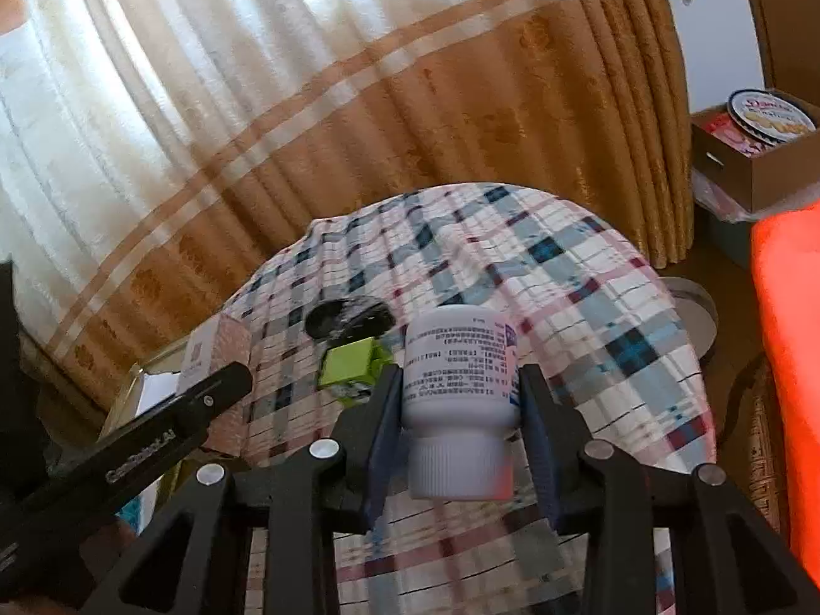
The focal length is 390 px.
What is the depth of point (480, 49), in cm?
59.6
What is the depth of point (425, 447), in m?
0.094
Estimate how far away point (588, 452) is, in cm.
7.3
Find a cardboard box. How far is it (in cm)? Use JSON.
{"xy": [763, 180], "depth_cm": 59.8}
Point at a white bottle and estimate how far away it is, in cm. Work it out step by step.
Location: (461, 388)
Endpoints: (403, 402), (518, 402)
Span in the image = 518 - 403 = 115 px
Physical span ≈ 3.1 cm
Distance = focal length * physical span / span in the image = 390 * 3.1 / 115 = 10.5 cm
